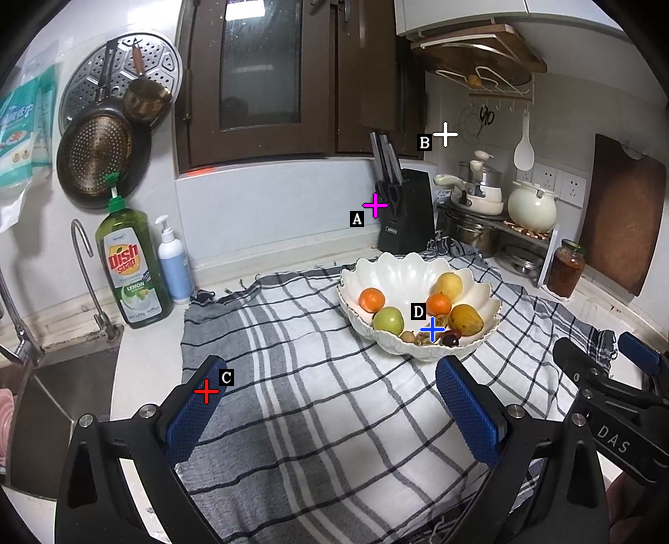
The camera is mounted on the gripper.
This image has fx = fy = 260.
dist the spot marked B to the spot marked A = 386 mm
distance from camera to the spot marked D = 370 mm
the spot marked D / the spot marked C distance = 350 mm
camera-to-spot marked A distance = 706 mm
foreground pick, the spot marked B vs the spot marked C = the spot marked C
